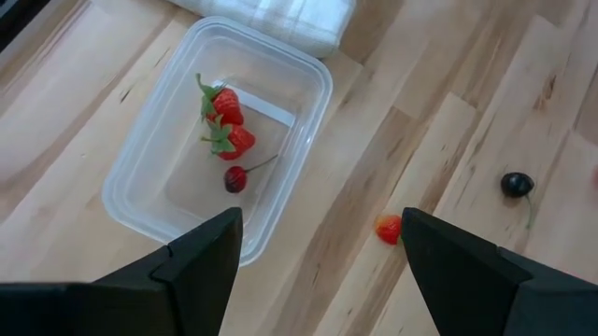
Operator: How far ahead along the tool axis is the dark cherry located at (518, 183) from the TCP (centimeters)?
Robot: 16.9
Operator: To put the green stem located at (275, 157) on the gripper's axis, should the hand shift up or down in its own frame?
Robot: down
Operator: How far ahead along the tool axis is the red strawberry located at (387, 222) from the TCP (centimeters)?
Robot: 14.1
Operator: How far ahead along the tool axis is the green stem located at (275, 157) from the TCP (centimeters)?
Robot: 17.1
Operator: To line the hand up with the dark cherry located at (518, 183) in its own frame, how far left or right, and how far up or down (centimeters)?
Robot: right 19.6; down 5.4
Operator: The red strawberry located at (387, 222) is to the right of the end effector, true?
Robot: Yes.
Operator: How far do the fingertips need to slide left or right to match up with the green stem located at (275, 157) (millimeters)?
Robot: left 35
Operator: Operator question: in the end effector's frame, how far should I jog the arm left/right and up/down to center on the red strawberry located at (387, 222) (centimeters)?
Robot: right 6.6; down 8.0
